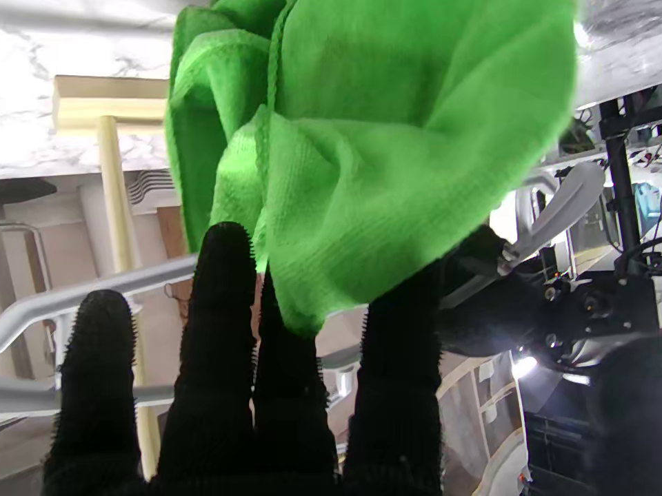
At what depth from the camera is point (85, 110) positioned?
0.850 ft

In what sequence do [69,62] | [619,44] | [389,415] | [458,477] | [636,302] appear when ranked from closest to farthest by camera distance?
[389,415] < [69,62] < [636,302] < [619,44] < [458,477]

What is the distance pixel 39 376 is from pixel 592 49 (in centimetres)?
75.1

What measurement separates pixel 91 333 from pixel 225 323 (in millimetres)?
40

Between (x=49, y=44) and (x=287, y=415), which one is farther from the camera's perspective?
(x=49, y=44)

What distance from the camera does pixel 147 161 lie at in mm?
471

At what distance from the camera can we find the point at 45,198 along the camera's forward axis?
17.68 inches

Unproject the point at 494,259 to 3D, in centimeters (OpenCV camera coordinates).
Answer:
(10.8, 0.8, 26.5)

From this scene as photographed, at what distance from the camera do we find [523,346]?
0.295 m

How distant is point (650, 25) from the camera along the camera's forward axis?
1.401 ft

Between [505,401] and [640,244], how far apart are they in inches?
25.25

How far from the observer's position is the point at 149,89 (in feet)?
0.873

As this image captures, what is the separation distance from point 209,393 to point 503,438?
1386 millimetres

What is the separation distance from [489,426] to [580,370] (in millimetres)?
1059

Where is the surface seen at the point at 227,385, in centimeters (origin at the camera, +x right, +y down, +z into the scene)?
(-2.6, 3.4, 9.1)

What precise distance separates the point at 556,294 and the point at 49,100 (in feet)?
1.314

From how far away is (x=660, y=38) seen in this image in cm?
48.1

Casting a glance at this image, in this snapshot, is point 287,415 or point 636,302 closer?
point 287,415

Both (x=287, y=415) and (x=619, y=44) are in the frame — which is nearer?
(x=287, y=415)

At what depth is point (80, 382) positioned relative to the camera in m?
0.093

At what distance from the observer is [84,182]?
0.474 metres

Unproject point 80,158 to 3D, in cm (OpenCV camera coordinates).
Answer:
(-28.3, -10.2, 39.7)

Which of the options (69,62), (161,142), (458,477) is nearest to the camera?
(69,62)
